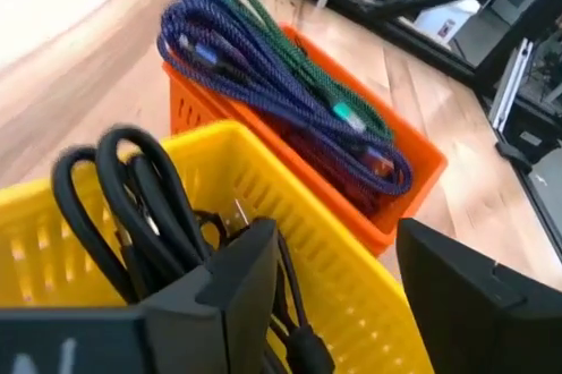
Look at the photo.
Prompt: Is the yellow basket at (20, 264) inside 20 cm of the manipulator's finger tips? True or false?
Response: true

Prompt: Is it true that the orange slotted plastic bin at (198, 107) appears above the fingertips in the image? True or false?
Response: true

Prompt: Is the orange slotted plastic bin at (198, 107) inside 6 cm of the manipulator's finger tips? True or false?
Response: false

